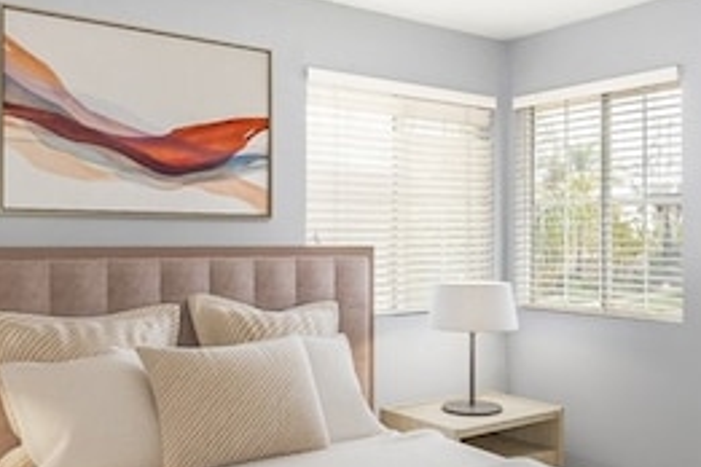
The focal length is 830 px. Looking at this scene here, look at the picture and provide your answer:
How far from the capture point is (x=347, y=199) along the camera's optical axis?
4.19m

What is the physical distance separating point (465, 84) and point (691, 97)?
1336 millimetres

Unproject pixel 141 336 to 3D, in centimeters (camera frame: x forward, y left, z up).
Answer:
(331, 73, -38)

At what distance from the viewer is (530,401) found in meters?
4.19

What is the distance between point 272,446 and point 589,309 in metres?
1.90

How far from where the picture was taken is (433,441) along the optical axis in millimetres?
3089

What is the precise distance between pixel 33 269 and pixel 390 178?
1689 mm

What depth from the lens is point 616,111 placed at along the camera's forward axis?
3968mm

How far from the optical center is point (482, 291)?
12.8 ft

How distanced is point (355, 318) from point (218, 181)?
2.85ft

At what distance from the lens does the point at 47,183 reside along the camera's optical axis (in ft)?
11.5

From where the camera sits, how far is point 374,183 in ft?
14.0

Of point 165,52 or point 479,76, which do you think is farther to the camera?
point 479,76

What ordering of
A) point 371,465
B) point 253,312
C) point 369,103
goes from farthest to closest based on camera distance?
point 369,103, point 253,312, point 371,465

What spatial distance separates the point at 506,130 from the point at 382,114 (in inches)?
30.9

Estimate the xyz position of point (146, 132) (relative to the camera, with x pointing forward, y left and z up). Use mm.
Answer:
(3663, 787, 411)

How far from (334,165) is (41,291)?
1403mm

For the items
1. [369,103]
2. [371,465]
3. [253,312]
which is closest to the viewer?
[371,465]

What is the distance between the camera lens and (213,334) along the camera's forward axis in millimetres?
3473

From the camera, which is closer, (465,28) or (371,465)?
(371,465)

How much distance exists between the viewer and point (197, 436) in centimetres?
283

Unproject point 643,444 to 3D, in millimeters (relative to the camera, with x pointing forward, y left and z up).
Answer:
(3768, -1403, -1020)
